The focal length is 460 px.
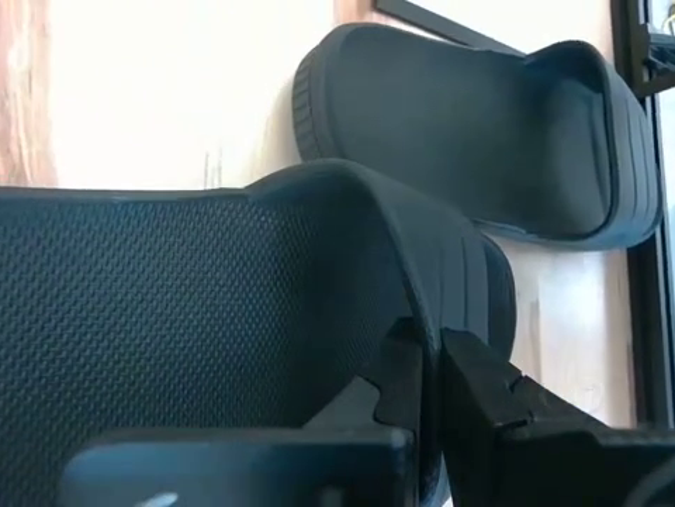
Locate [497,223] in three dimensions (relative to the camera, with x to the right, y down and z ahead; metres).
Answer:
(0.073, -0.014, 0.201)

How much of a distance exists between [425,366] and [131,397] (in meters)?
0.086

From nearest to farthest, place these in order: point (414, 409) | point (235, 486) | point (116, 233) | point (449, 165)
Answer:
point (235, 486) → point (414, 409) → point (116, 233) → point (449, 165)

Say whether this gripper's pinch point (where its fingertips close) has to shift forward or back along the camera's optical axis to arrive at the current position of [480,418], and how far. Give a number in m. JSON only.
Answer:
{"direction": "back", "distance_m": 0.045}

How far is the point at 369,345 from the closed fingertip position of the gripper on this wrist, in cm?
4.0

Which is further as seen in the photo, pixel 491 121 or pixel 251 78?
pixel 491 121

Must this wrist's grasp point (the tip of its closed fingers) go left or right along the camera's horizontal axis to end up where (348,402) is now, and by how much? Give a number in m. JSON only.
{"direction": "left", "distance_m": 0.019}

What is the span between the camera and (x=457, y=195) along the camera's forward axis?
0.633ft

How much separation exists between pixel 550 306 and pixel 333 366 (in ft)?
0.535

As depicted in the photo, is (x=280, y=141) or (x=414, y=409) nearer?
(x=414, y=409)

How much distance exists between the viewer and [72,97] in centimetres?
15.1

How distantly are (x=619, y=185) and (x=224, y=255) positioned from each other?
179 mm

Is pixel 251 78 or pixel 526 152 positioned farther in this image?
pixel 526 152

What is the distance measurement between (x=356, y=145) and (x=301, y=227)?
41 millimetres

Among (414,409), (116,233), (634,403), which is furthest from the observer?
(634,403)

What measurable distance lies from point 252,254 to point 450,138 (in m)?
0.104

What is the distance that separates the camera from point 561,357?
0.825 ft

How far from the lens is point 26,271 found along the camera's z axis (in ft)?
0.399

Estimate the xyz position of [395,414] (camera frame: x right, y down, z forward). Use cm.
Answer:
(0.8, 2.2, 6.1)

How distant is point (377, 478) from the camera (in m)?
0.035

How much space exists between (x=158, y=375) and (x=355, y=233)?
68 millimetres

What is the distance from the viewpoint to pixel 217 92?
174mm

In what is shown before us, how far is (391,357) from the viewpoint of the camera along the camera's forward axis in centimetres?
8.1

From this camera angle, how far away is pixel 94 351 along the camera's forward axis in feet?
0.409

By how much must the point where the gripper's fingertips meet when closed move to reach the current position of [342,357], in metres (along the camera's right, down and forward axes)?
(-0.019, 0.014, 0.037)

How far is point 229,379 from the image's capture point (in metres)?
0.136

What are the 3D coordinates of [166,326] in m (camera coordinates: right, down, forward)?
(-0.047, 0.020, 0.132)
